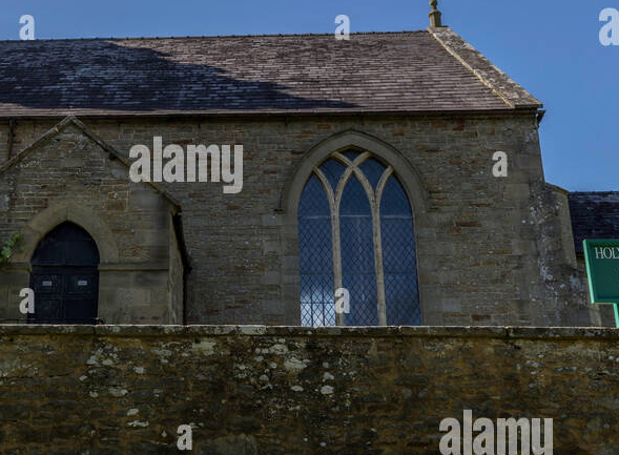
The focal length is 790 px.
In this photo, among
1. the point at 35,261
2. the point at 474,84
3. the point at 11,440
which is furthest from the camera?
the point at 474,84

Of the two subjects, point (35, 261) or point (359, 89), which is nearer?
point (35, 261)

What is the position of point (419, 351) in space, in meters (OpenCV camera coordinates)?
(1.03, 1.19, 7.88)

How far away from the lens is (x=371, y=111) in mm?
15702

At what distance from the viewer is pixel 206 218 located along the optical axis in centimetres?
1490

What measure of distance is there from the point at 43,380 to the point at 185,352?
1388mm

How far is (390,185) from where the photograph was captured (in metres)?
15.7

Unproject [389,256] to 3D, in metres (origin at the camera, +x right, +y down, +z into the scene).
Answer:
(1.45, 0.55, 15.27)

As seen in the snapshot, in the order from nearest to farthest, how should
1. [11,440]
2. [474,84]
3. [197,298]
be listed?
[11,440] → [197,298] → [474,84]

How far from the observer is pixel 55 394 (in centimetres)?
725

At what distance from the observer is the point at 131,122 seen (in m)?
15.5

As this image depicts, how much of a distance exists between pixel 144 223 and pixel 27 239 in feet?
5.70

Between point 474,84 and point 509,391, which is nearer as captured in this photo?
point 509,391

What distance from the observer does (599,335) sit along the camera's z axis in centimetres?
825

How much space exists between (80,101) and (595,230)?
11.4 metres

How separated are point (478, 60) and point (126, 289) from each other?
36.4 feet

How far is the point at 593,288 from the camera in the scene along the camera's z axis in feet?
35.4

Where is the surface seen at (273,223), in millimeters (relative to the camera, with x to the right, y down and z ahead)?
(-704, -82, 15054)

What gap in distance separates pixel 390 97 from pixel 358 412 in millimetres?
10017

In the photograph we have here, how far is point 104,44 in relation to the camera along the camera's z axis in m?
20.2

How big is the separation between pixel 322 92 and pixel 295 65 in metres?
2.11

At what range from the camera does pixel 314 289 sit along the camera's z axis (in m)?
15.0

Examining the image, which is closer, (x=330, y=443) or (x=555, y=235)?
(x=330, y=443)
